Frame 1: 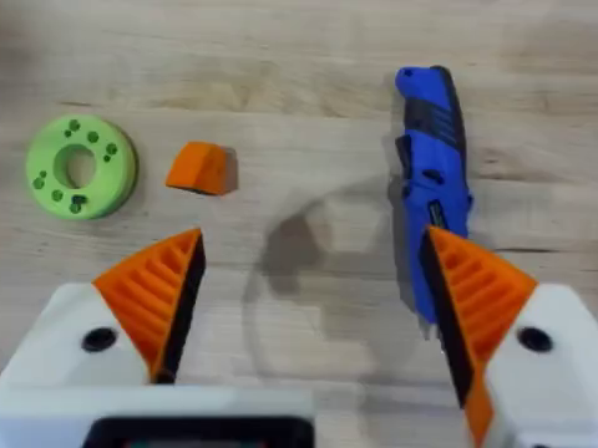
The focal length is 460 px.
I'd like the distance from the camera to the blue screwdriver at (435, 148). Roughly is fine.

About 35 cm

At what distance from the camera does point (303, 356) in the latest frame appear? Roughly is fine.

About 40 cm

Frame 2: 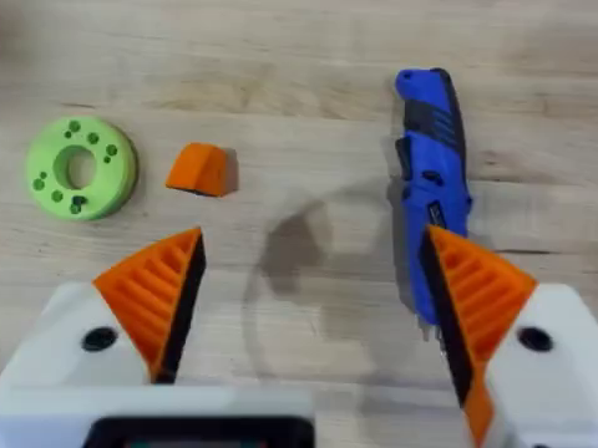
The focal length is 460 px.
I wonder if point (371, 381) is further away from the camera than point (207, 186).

Yes

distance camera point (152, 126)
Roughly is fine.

About 40 cm

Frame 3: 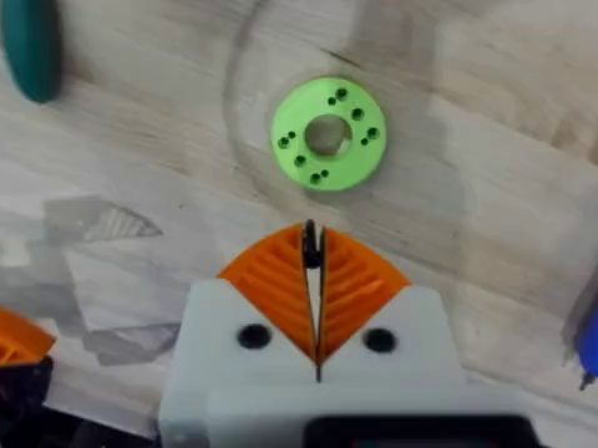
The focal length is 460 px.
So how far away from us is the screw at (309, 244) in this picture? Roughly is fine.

About 19 cm

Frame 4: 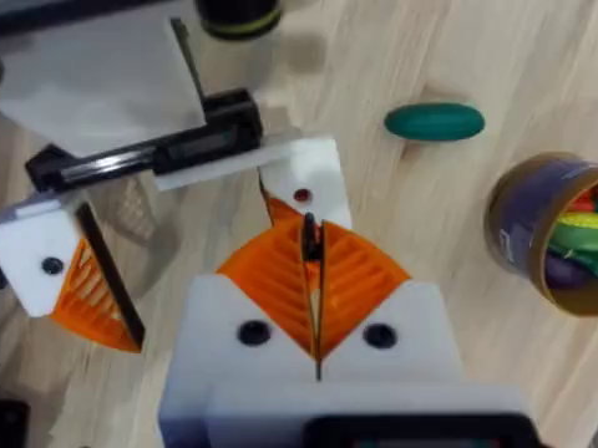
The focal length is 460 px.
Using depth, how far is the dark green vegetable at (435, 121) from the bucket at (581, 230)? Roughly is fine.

About 16 cm

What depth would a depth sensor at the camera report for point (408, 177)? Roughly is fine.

About 44 cm

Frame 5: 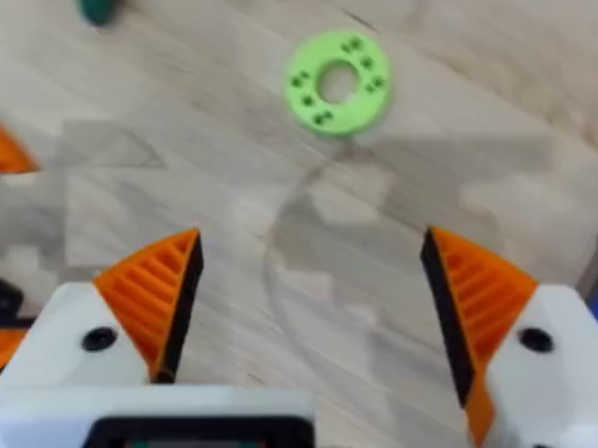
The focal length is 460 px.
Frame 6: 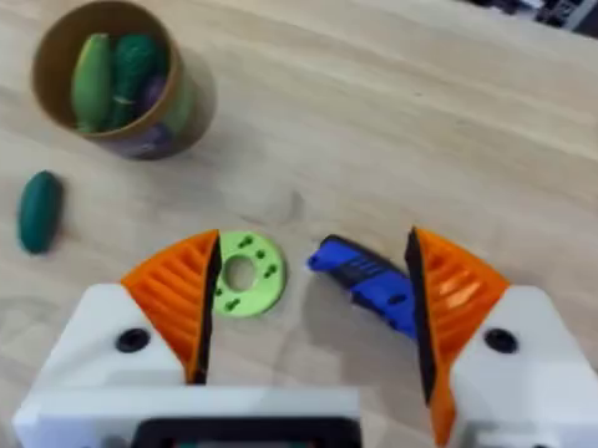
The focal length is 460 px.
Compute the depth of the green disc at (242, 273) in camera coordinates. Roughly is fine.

About 48 cm

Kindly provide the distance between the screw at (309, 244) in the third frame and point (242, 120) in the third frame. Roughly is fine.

About 21 cm

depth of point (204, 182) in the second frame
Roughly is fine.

About 33 cm

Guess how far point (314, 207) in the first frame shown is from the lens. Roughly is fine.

About 39 cm

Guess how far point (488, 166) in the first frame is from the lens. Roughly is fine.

About 39 cm

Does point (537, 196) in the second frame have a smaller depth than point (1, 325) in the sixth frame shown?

Yes

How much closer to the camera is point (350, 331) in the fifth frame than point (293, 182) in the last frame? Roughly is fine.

6 cm

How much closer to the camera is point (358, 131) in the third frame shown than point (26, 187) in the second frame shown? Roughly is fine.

6 cm

